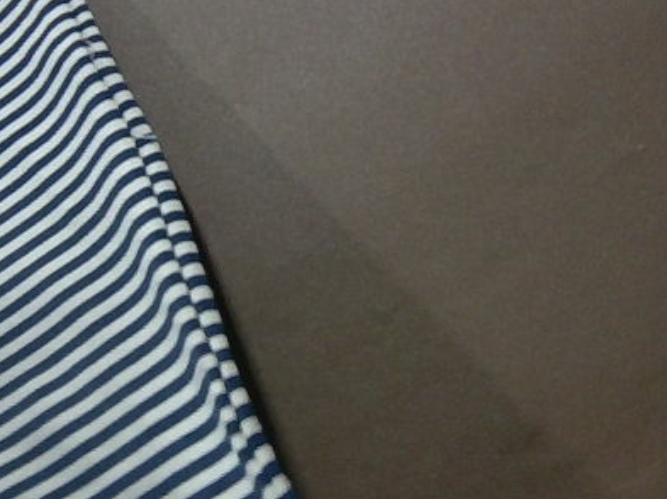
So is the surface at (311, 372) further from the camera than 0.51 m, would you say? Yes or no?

No

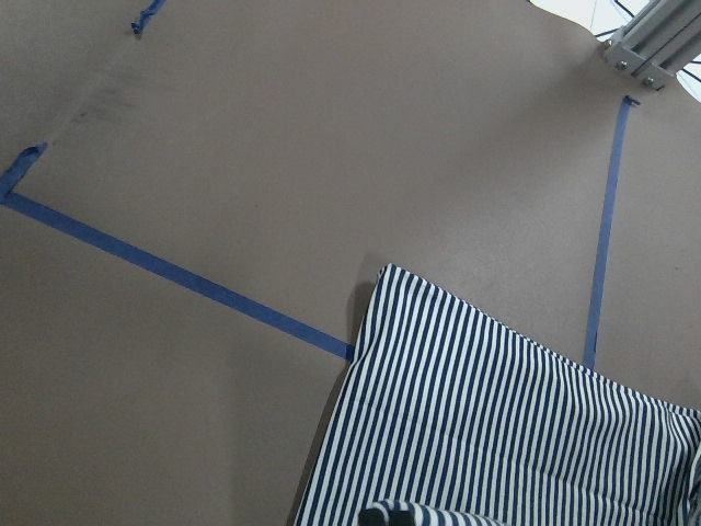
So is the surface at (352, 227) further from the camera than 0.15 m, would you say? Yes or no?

Yes

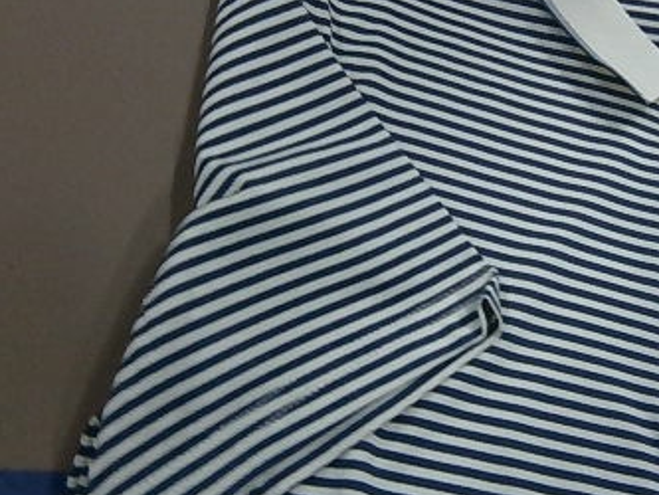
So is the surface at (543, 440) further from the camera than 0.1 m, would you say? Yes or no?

Yes

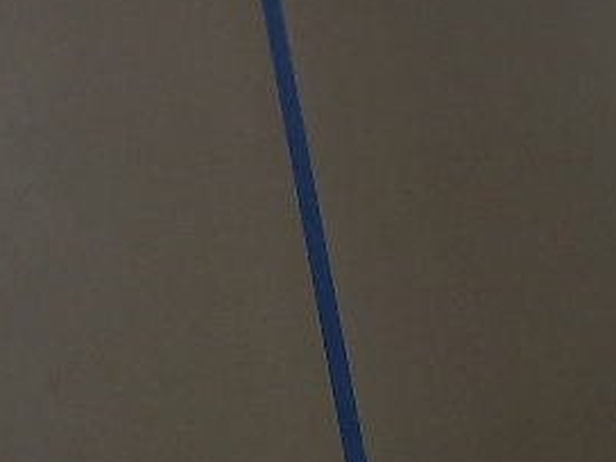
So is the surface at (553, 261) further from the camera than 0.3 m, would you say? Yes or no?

Yes

